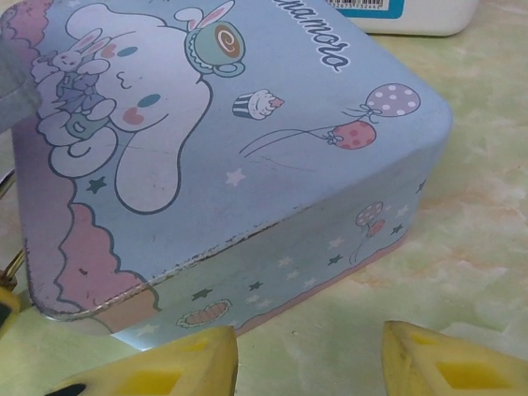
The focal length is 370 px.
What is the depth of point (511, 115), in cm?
21.2
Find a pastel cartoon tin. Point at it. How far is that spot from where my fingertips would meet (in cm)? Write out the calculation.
Where the fingertips would meet: at (309, 341), depth ≈ 9.3 cm
Pastel cartoon tin: at (235, 133), depth ≈ 11.5 cm
Ahead = object depth - fingertip depth = 11.5 - 9.3 = 2.2 cm
Right of the fingertips ≈ -2.3 cm
Down from the fingertips ≈ -5.7 cm
Straight-line distance = sqrt(ahead^2 + right^2 + down^2) = sqrt(2.2^2 + (-2.3)^2 + (-5.7)^2) = 6.5 cm
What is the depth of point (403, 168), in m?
0.112
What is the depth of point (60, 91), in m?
0.134
